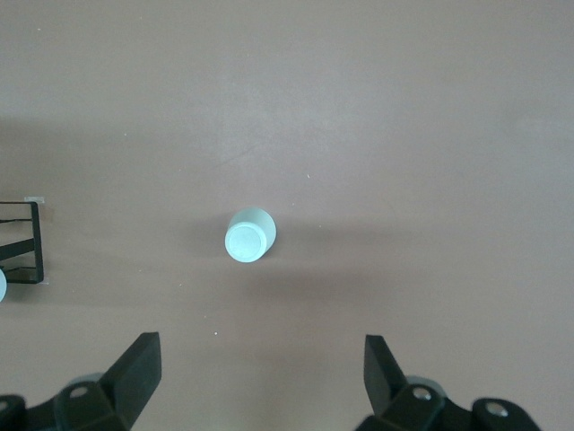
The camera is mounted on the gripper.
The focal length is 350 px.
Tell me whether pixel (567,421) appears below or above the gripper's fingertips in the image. below
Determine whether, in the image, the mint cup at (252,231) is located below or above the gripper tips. above
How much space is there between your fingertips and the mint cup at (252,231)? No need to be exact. 30 cm
